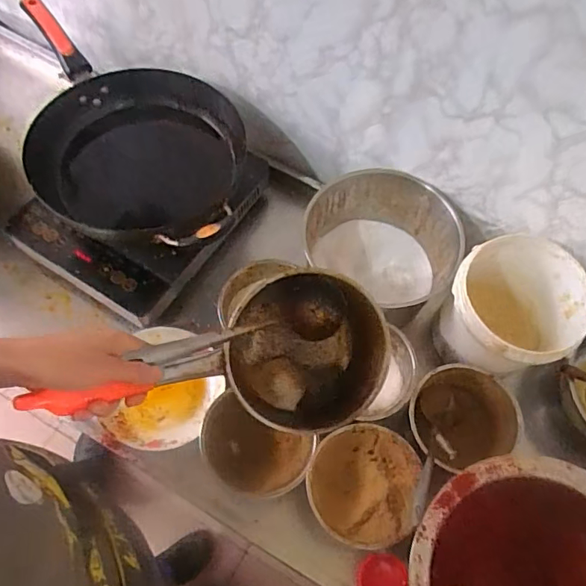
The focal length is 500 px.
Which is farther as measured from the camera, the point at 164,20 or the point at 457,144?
the point at 164,20

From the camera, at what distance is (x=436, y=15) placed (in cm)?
60.5

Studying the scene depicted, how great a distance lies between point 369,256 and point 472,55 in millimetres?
372

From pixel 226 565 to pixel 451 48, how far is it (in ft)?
3.815

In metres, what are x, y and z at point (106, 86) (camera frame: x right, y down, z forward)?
(-0.302, -0.324, 0.840)

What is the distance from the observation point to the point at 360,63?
0.694 metres

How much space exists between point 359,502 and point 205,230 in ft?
1.351

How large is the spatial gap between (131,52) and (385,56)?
1.611 feet

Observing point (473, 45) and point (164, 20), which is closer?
point (473, 45)

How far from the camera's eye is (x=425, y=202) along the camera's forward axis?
82.0 cm

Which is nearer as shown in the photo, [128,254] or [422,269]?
[128,254]

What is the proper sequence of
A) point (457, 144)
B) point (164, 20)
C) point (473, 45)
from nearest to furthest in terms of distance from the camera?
point (473, 45), point (457, 144), point (164, 20)

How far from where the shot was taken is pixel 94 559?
451 millimetres

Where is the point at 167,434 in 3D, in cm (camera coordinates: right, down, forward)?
(-18.3, 21.2, 70.6)

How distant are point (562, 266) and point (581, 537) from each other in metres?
0.368

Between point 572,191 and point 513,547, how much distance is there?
48.7 cm

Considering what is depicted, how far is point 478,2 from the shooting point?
0.571 meters

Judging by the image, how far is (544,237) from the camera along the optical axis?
0.734 m

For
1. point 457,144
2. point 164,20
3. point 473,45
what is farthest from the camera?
point 164,20

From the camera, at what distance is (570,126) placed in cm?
61.8

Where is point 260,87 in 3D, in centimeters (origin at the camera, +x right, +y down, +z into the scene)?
(-5.3, -31.4, 82.1)

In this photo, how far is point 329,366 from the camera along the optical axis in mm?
599

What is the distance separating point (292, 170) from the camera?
0.943m
